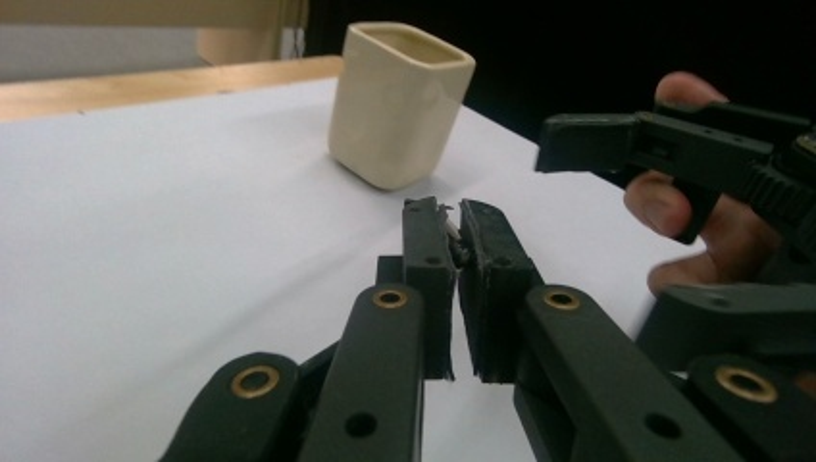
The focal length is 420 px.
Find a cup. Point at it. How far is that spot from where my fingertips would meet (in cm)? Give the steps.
Where the fingertips would meet: pixel (443, 258), depth ≈ 11.4 cm
Cup: pixel (403, 81), depth ≈ 28.7 cm
Forward = object depth - fingertip depth = 28.7 - 11.4 = 17.3 cm
Right of the fingertips ≈ -1.3 cm
Down from the fingertips ≈ -11.0 cm
Distance = sqrt(forward^2 + right^2 + down^2) = sqrt(17.3^2 + (-1.3)^2 + (-11.0)^2) = 20.5 cm
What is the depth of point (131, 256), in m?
0.23
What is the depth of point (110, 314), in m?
0.20
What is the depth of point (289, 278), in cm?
24.7
